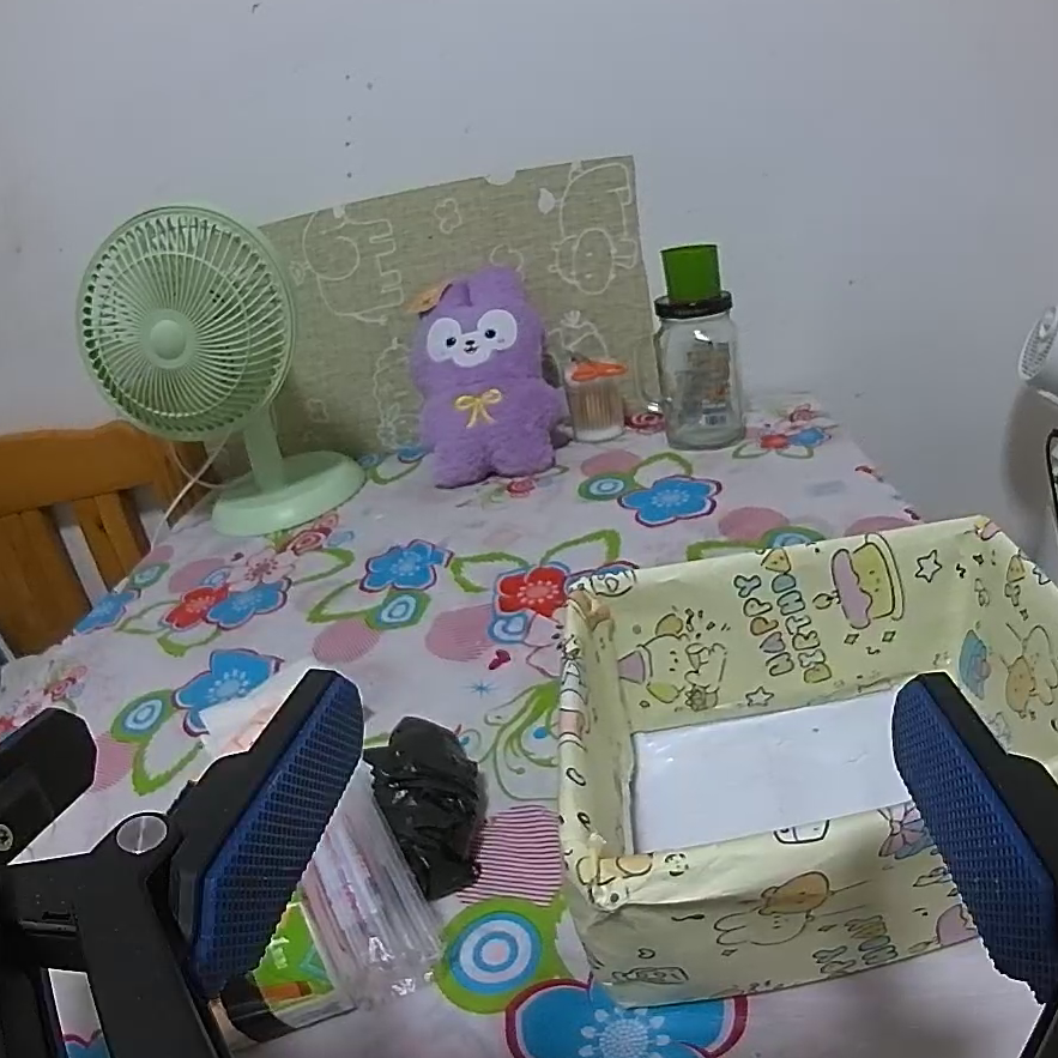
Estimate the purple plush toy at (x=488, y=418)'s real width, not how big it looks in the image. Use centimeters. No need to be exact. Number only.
12
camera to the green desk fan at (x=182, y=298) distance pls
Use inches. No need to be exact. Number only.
21
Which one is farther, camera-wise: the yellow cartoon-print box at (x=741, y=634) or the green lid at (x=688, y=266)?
green lid
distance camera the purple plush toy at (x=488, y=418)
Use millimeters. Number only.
673
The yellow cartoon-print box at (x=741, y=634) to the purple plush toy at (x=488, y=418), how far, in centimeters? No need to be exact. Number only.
42
